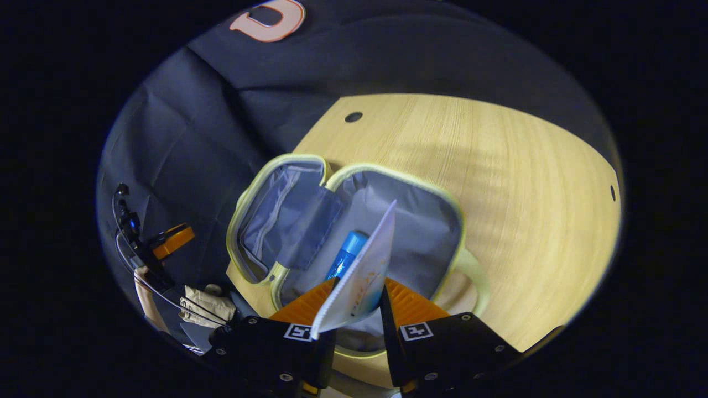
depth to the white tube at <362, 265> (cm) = 10.2
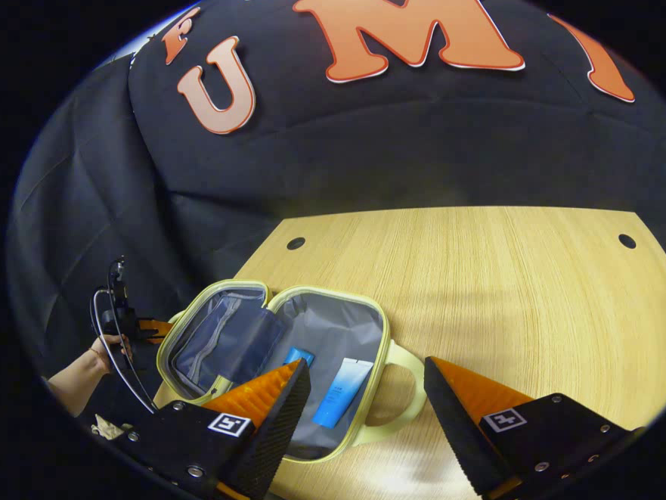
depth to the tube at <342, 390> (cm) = 26.1
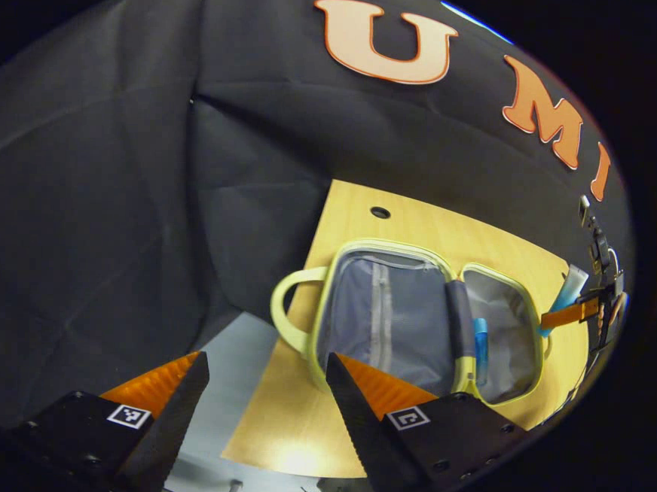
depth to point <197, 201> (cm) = 61.1
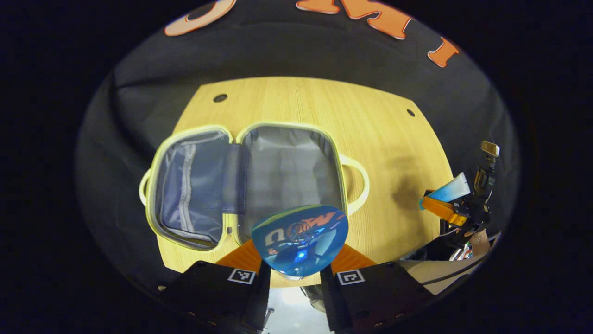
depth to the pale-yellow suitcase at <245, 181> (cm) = 28.5
